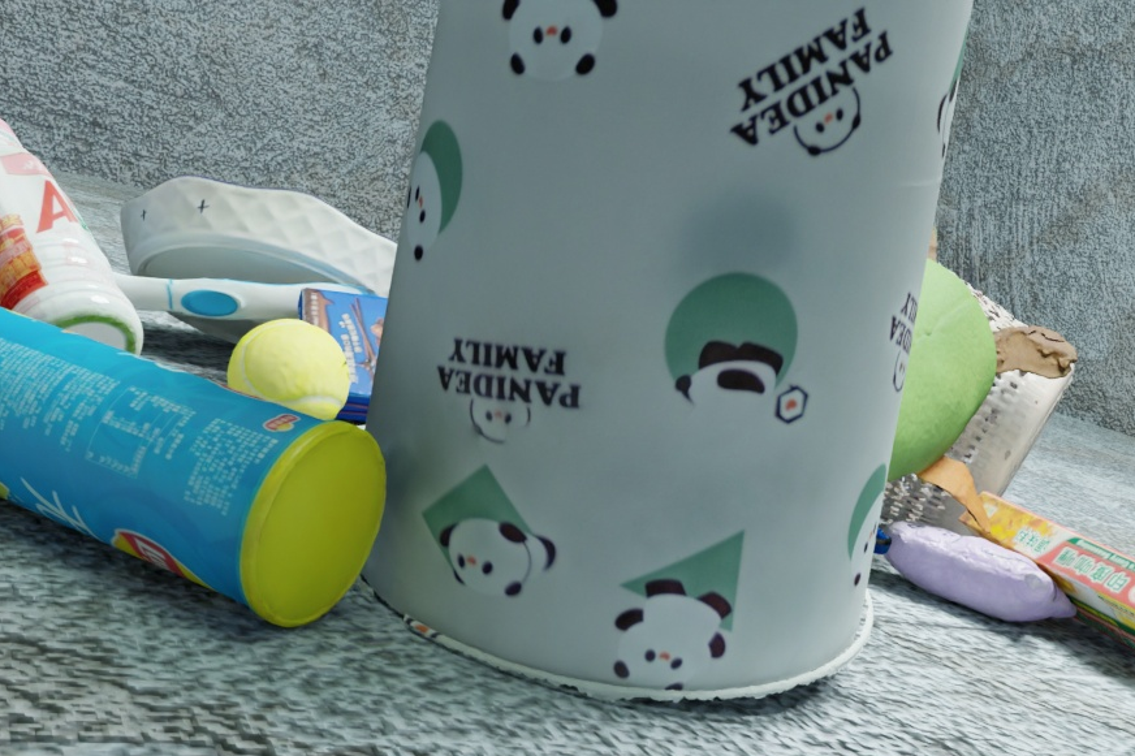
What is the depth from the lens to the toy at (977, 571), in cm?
66.2
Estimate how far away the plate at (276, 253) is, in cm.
84.0
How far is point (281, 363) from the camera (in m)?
0.622
